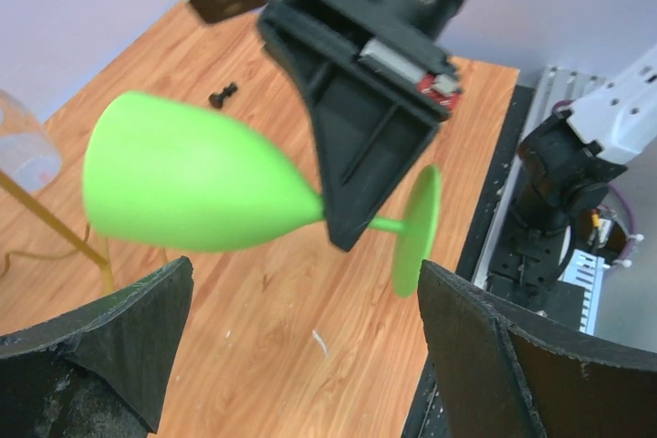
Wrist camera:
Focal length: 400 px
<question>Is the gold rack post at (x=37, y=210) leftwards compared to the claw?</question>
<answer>yep</answer>
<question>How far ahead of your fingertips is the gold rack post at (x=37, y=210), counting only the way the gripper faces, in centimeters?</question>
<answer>~15.0 centimetres</answer>
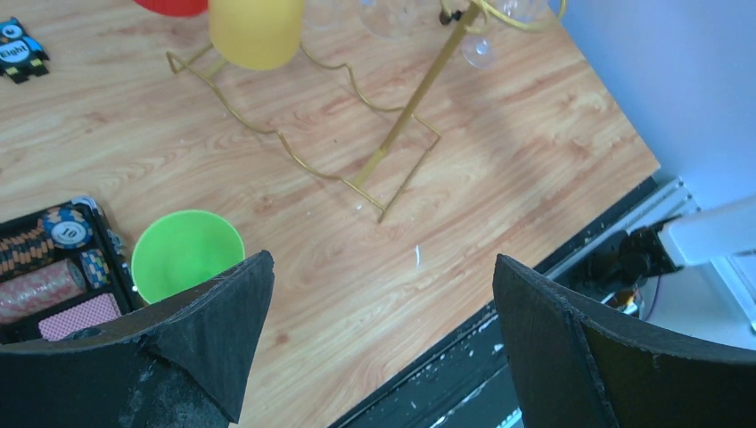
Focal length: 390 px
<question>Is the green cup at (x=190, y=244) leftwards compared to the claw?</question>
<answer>yep</answer>
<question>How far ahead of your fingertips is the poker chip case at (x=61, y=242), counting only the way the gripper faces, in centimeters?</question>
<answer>~15.0 centimetres</answer>
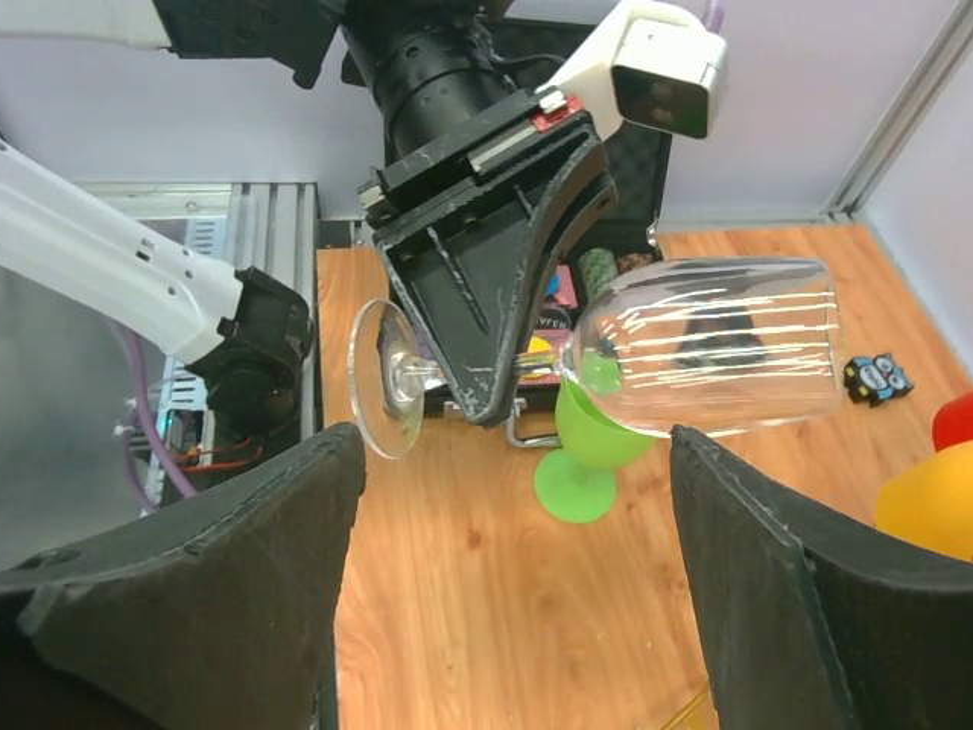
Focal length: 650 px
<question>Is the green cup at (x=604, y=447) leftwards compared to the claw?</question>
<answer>nope</answer>
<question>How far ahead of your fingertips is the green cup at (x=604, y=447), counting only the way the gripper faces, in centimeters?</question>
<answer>~16.3 centimetres</answer>
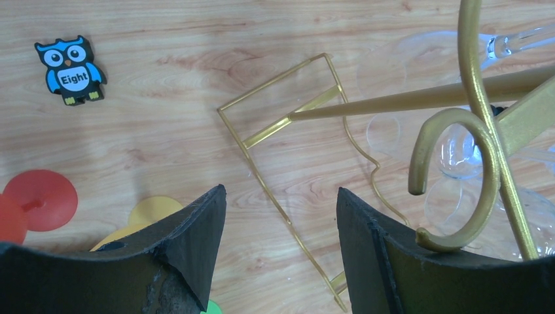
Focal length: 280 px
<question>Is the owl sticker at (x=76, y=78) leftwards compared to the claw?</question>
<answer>yep</answer>
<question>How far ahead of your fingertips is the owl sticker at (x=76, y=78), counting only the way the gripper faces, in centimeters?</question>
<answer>~18.6 centimetres</answer>
